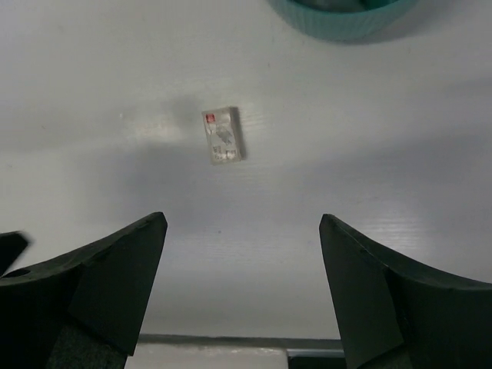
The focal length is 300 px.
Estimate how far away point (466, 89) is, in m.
0.261
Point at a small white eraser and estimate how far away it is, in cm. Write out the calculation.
Pixel: (221, 122)
Edges: (219, 109), (228, 162)
Size in the image = √((228 - 219)² + (162 - 109)²) = 54 px
Actual size ≈ 5.3 cm
Distance = focal length · actual size / size in the image = 300 · 5.3 / 54 = 29.4 cm
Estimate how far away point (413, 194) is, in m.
0.289
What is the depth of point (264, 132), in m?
0.305
